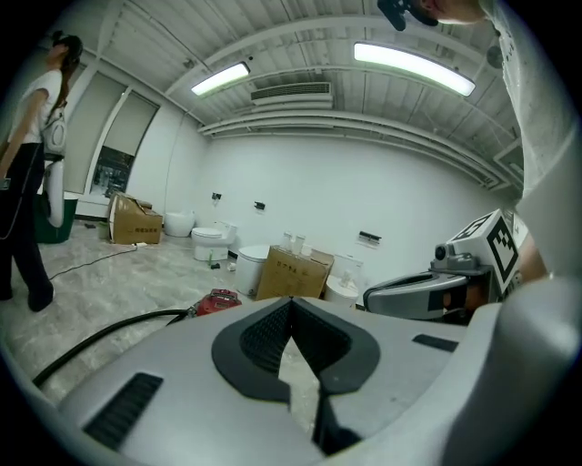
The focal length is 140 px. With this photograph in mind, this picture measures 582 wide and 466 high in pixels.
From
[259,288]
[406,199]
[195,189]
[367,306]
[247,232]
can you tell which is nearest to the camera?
[367,306]

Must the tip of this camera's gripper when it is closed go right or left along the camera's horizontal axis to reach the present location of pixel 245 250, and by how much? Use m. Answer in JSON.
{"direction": "left", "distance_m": 0.497}

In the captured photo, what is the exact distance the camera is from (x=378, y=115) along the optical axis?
1.525 metres

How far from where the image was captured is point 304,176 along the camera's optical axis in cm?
209.4

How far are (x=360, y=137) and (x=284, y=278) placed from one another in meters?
2.266

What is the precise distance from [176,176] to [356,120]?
12.381ft

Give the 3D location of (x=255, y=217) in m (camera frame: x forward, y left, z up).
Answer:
(2.362, 0.599, 0.237)

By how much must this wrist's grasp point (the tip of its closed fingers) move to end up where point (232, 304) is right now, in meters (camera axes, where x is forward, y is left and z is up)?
(0.493, 0.288, -0.306)

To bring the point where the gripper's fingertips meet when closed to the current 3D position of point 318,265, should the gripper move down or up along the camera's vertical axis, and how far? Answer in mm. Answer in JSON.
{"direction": "down", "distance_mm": 227}

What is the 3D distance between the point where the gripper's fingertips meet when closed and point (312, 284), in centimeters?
108.4

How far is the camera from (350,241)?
6.008 ft

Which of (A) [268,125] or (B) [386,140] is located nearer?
(B) [386,140]

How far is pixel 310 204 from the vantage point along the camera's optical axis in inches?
80.38

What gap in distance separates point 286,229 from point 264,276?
1.018 m

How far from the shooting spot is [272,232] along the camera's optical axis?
7.346 ft

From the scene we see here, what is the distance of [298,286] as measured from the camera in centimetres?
114.2

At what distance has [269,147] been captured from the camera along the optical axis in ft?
7.671

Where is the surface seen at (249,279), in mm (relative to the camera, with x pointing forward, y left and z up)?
(1399, 425, -520)

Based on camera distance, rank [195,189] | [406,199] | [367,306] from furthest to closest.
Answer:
[195,189] → [406,199] → [367,306]

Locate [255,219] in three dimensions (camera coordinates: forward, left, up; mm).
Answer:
(2353, 580, 204)

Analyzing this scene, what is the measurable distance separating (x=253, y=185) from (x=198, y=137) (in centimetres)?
225.2

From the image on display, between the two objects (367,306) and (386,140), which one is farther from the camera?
(386,140)

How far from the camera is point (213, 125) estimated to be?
7.757 ft

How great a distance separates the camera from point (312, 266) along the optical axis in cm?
111.7

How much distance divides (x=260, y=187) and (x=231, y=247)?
1.256 meters

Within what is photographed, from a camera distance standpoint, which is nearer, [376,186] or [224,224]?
[376,186]

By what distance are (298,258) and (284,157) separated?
187.9 centimetres
